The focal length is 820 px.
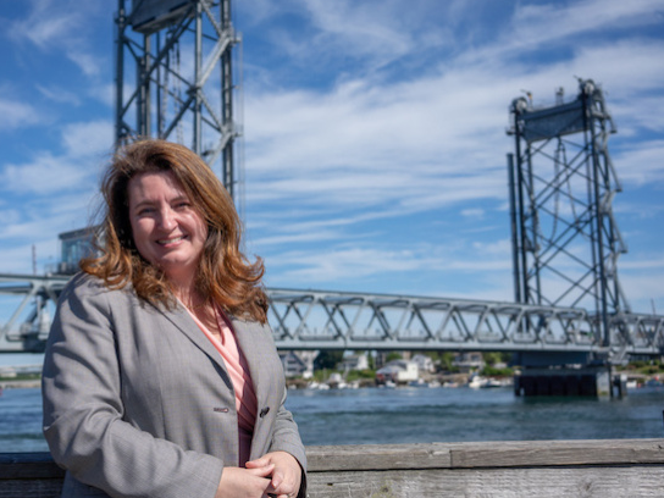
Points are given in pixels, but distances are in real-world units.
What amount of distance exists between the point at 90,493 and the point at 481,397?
6807 cm

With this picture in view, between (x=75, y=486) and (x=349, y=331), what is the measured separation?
39487 mm

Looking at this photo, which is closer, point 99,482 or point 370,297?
point 99,482

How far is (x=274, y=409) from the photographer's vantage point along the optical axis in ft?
6.53

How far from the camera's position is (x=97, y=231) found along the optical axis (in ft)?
6.77

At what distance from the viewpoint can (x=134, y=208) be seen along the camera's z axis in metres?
2.01

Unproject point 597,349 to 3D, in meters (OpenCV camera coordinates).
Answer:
(17.87, 6.79, 56.13)

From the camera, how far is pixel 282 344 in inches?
1425

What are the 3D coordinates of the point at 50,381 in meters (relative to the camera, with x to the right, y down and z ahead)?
(-0.60, 0.28, 1.71)

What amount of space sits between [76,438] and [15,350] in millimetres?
31945

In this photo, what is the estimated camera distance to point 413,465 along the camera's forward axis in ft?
7.31

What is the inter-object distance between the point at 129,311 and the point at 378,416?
123ft

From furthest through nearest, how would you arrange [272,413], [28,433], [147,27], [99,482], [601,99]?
[601,99], [147,27], [28,433], [272,413], [99,482]

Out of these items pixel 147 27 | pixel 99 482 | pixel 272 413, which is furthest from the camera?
pixel 147 27

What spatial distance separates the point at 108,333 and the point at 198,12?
34468 millimetres

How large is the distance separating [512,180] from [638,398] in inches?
700

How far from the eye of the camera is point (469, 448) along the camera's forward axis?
226 centimetres

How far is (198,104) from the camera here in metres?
33.4

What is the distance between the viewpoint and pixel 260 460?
1838 millimetres

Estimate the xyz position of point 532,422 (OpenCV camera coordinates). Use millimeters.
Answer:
(7895, 6857, 32696)

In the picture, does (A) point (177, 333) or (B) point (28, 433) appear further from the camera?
(B) point (28, 433)

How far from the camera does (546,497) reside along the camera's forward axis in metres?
2.29

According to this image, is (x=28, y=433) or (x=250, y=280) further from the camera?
(x=28, y=433)
